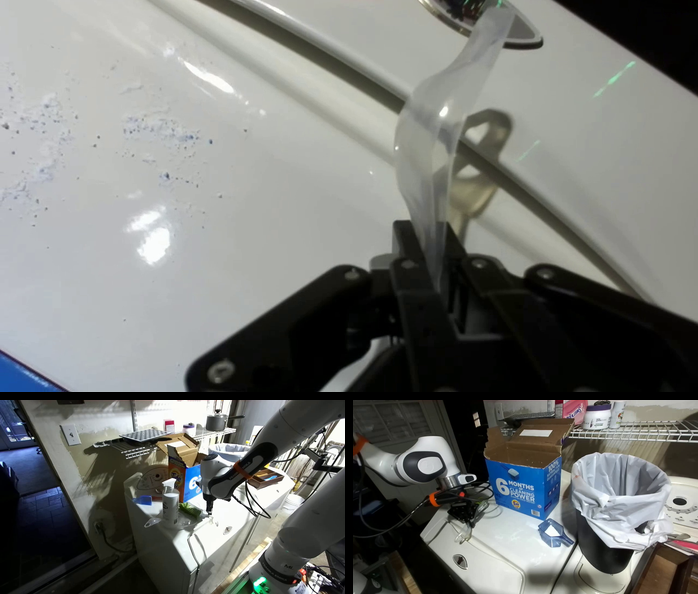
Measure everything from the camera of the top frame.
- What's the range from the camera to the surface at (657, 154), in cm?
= 21.2
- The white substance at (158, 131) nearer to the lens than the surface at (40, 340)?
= yes
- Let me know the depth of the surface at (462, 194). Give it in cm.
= 21.0
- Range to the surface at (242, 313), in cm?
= 21.0
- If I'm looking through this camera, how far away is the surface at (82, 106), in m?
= 0.199
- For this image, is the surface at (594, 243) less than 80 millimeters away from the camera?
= no
